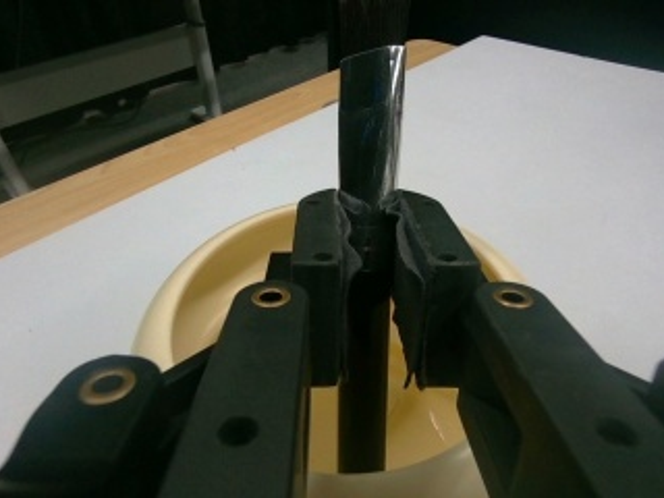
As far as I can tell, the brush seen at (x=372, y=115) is nine centimetres from the camera.
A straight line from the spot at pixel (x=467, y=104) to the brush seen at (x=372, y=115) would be thirty-seven centimetres long.
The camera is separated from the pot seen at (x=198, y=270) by twelve centimetres.
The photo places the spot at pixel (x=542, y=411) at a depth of five centimetres.
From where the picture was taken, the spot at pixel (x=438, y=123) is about forty centimetres away.
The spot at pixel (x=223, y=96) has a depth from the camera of two hundred twenty centimetres.
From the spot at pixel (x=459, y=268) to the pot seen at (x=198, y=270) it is seven centimetres.
